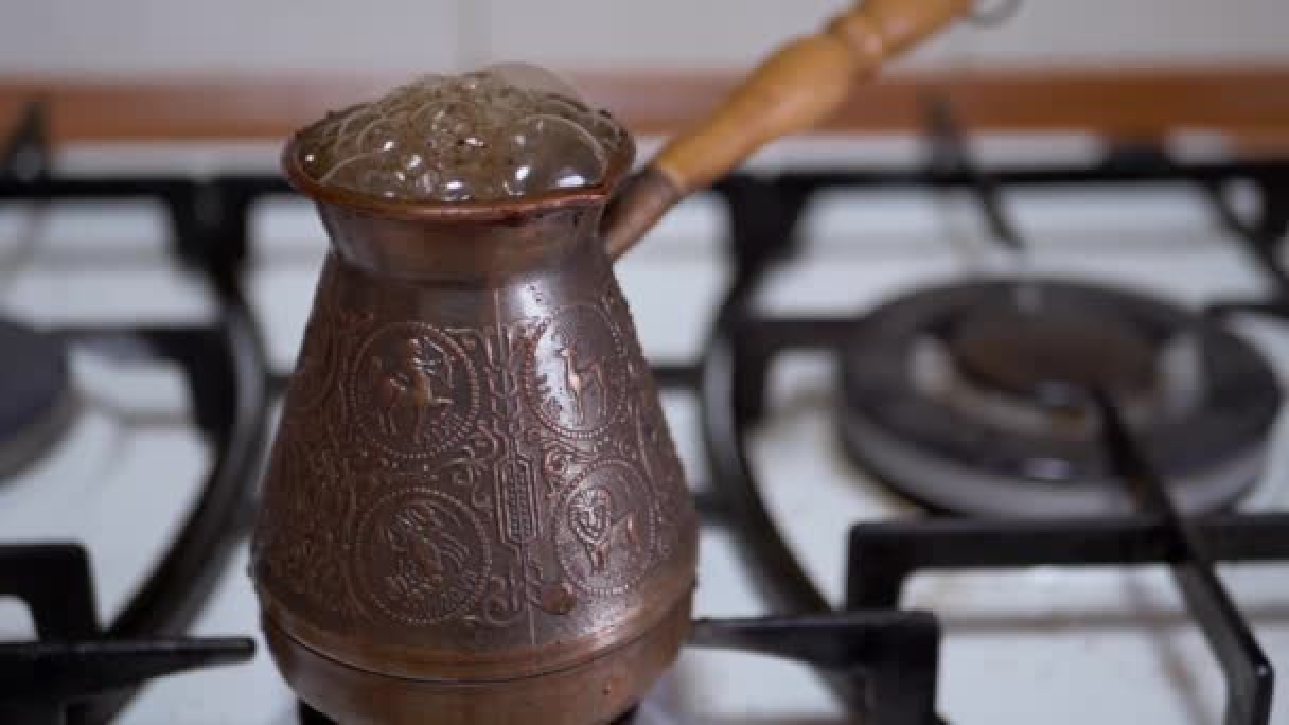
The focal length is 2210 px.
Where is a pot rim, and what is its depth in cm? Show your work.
Pixel: (456, 208)
Edges: (299, 191), (617, 183)
Size in pixels = sqrt((617 - 299)^2 + (191 - 183)^2) = 318 px
Physical size: about 5.8 cm
Distance from the camera = focal length * physical size / size in pixels = 2210 * 5.8 / 318 = 40.3 cm
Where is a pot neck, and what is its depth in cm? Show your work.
Pixel: (461, 244)
Edges: (333, 244), (598, 242)
Size in pixels = sqrt((598 - 333)^2 + (244 - 242)^2) = 265 px
Physical size: about 5.0 cm
Distance from the camera = focal length * physical size / size in pixels = 2210 * 5.0 / 265 = 41.7 cm
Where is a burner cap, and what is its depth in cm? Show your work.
Pixel: (1033, 386)
Edges: (846, 391), (1275, 408)
Size in pixels = sqrt((1275 - 846)^2 + (408 - 391)^2) = 429 px
Physical size: about 11.5 cm
Distance from the camera = focal length * physical size / size in pixels = 2210 * 11.5 / 429 = 59.2 cm
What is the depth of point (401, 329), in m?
0.419
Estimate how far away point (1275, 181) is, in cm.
73.9
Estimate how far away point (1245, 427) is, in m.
0.574
